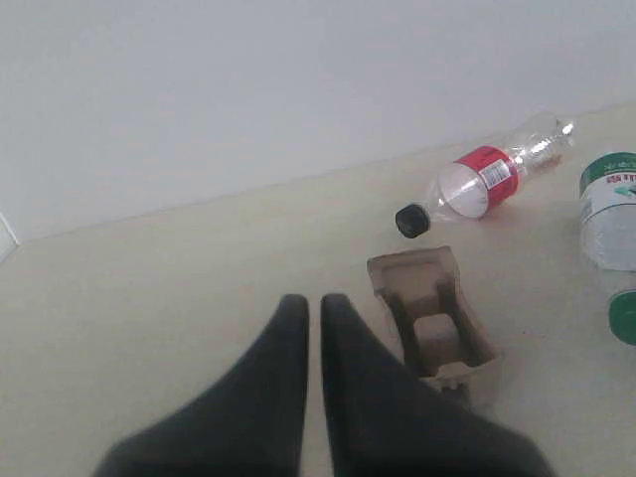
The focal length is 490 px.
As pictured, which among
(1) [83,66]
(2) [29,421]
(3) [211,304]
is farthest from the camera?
(1) [83,66]

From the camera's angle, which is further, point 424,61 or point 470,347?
point 424,61

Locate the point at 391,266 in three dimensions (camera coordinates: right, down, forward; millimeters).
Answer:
(58, 39, 379)

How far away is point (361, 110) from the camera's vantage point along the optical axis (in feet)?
2.12

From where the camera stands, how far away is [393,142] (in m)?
0.68

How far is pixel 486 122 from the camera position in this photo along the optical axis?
669 millimetres

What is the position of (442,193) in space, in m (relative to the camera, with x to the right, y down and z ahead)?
(0.134, -0.024, 0.518)

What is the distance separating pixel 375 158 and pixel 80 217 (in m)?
0.43

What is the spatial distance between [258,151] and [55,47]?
0.884 ft

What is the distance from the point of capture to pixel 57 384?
0.43m

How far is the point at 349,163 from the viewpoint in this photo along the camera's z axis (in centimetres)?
69.0

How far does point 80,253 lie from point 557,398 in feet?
1.88

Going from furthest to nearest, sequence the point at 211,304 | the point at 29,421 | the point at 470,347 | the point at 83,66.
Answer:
the point at 83,66 > the point at 211,304 > the point at 29,421 > the point at 470,347

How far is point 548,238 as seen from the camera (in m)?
0.46

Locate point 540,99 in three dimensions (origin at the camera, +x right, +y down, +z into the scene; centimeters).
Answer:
(29.7, -15.5, 65.5)

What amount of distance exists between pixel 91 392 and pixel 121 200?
13.71 inches

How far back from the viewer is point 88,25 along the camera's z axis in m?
0.57

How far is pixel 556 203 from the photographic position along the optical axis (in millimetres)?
512

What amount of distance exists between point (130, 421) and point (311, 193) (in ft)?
1.18

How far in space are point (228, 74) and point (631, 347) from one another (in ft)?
1.65

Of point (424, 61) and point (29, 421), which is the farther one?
point (424, 61)

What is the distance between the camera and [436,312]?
351 millimetres

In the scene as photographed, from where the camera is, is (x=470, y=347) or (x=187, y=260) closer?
(x=470, y=347)
